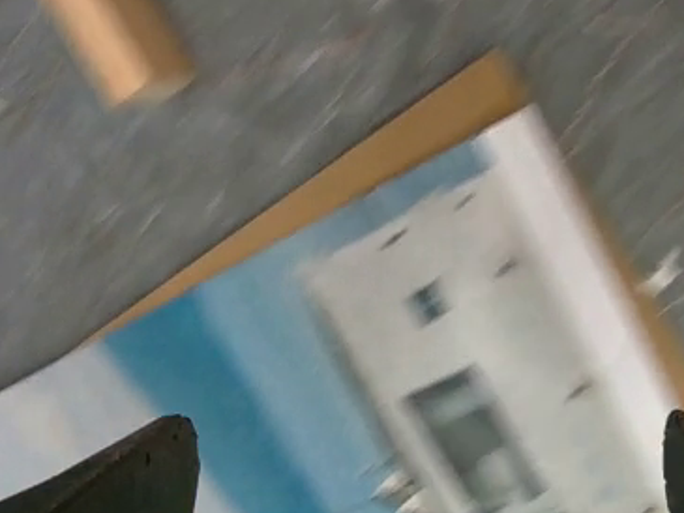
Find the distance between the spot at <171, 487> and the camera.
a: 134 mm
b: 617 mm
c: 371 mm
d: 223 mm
a

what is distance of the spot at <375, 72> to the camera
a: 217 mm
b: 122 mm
a

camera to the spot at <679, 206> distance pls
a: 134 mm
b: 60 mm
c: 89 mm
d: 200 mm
d

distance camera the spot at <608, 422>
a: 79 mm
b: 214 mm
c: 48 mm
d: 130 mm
b

